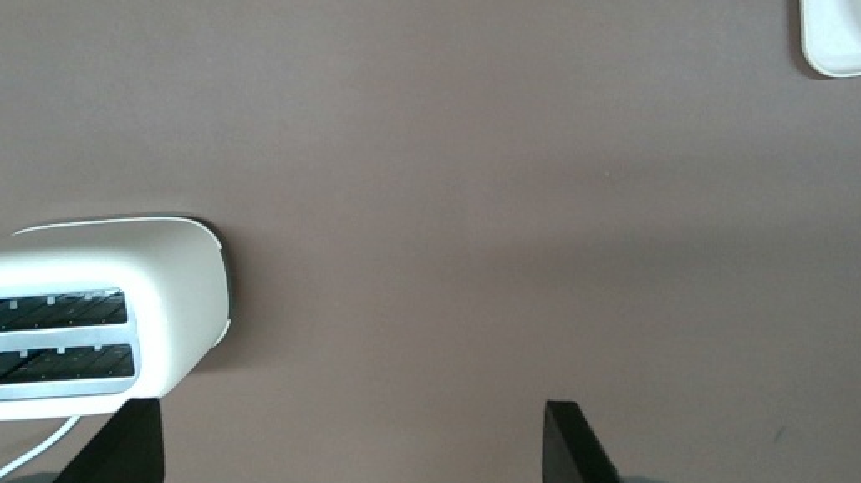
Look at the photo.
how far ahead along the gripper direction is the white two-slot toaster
34.1 cm
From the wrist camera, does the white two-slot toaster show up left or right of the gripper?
Left
